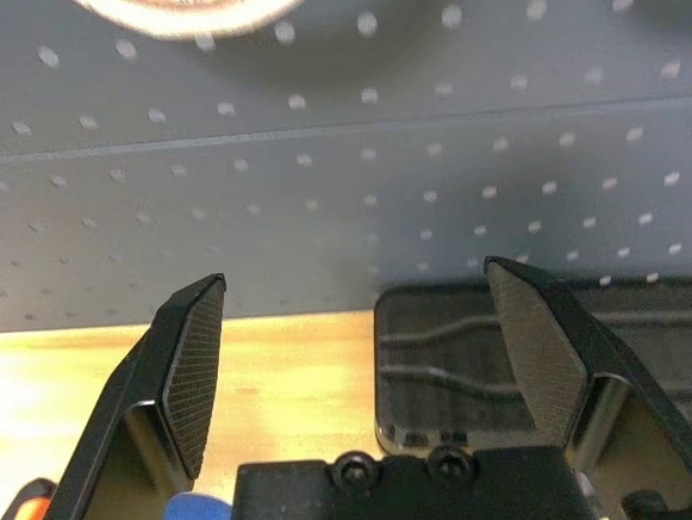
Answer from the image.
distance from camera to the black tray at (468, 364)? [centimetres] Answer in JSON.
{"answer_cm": 27.4}
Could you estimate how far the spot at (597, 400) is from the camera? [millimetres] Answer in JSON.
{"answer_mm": 82}
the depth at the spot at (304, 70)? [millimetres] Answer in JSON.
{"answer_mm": 204}
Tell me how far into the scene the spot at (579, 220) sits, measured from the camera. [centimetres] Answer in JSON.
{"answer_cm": 29.7}
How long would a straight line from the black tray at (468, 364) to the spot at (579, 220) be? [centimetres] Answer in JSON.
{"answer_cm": 11.6}
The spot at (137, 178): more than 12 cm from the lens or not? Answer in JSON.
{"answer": true}
